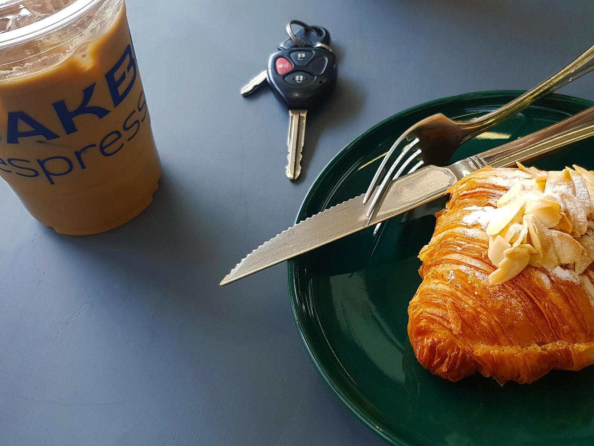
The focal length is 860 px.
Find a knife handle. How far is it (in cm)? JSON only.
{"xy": [587, 124], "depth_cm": 39.2}
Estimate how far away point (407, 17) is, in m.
0.490
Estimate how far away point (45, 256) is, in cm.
38.0
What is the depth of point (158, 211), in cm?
39.8
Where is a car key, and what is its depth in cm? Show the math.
Pixel: (299, 81)
Edge pixels: (288, 176), (306, 26)
Apparent span = √((306 − 288)² + (176 − 26)²) = 151 px
True span ≈ 7.7 cm
Depth = focal length × true span / apparent span = 860 × 7.7 / 151 = 43.9 cm
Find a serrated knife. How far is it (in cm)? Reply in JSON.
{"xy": [443, 178], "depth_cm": 37.3}
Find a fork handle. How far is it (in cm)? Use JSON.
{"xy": [585, 64], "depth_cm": 41.5}
